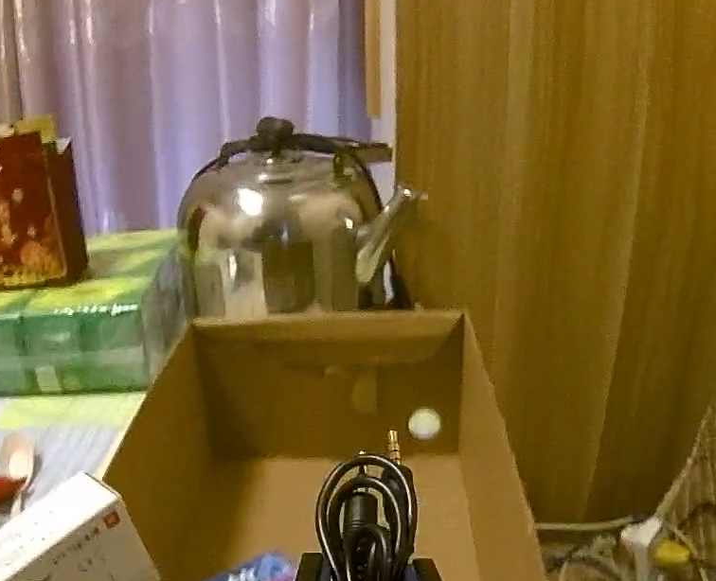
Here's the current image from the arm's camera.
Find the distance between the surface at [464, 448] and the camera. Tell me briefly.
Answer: The camera is separated from the surface at [464, 448] by 54.8 cm.
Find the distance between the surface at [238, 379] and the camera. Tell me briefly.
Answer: The camera is separated from the surface at [238, 379] by 55.1 cm.
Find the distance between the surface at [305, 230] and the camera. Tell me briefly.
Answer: The camera is separated from the surface at [305, 230] by 70.4 cm.
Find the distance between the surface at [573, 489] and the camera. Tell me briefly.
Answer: The camera is separated from the surface at [573, 489] by 100.1 cm.
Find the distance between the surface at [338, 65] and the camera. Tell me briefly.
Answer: The camera is separated from the surface at [338, 65] by 156.9 cm.
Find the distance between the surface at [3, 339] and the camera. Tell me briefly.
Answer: The camera is separated from the surface at [3, 339] by 65.8 cm.
